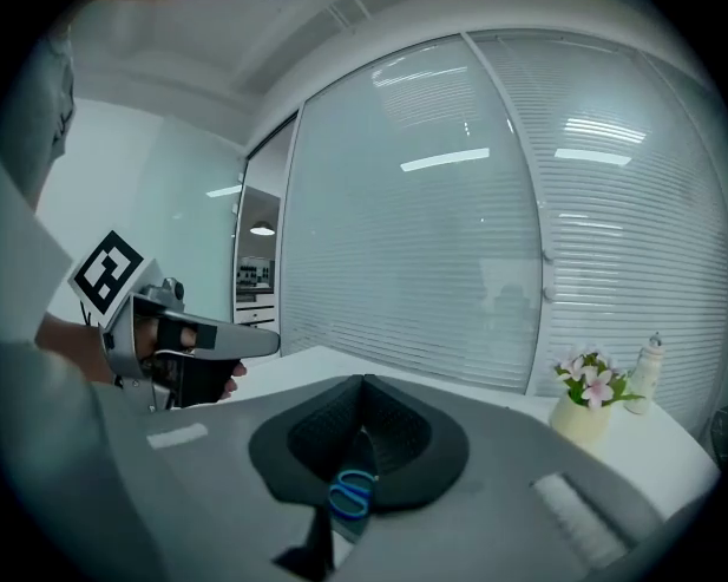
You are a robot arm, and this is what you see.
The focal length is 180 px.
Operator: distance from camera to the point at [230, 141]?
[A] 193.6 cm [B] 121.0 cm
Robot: [B] 121.0 cm
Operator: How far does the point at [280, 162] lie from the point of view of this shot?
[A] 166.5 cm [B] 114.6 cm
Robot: [A] 166.5 cm
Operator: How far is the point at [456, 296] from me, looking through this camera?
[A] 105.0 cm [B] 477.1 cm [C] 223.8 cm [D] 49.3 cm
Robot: [D] 49.3 cm
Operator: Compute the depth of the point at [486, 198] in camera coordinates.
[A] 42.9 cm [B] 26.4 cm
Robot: [A] 42.9 cm
